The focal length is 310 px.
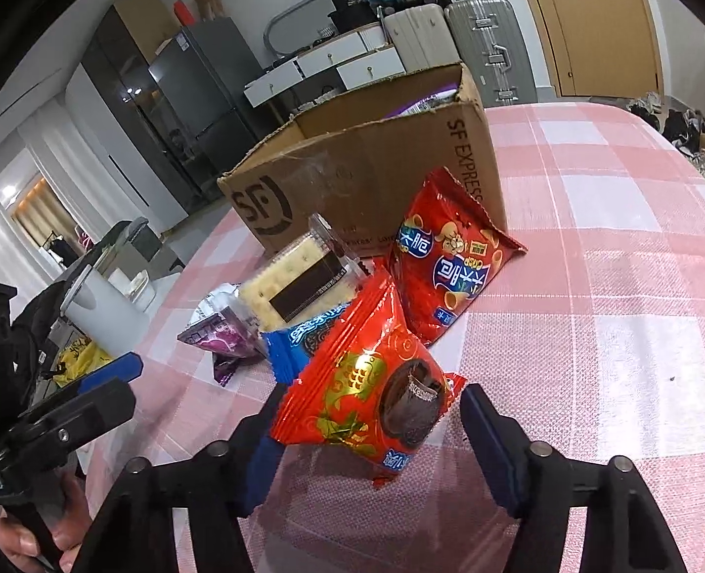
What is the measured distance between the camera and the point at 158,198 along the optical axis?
3.050m

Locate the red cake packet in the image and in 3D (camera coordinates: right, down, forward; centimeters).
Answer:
(363, 396), at (0.4, 3.9, 10.3)

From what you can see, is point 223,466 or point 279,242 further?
point 279,242

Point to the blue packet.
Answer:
[309,335]

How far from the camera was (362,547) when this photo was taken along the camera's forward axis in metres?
0.116

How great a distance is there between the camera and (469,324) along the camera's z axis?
0.597 feet

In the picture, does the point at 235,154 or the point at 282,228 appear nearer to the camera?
the point at 282,228

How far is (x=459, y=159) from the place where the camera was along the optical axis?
0.166 metres

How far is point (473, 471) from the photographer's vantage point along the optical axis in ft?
0.400

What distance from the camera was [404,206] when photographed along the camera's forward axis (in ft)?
0.684

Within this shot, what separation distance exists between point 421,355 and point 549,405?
80 millimetres

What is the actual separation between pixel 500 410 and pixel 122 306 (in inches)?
35.05

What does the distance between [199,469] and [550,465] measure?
0.096 m

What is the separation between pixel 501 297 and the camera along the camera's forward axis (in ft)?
0.602

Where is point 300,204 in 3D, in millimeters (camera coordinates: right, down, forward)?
(-43, -67, 241)

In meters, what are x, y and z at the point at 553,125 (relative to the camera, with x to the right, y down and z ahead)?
(0.267, -0.230, 0.306)

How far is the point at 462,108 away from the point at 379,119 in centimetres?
20.3

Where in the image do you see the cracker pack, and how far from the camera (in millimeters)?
(293, 279), 201 millimeters

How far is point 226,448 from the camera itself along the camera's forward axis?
7.4 cm

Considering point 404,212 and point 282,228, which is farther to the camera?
point 282,228
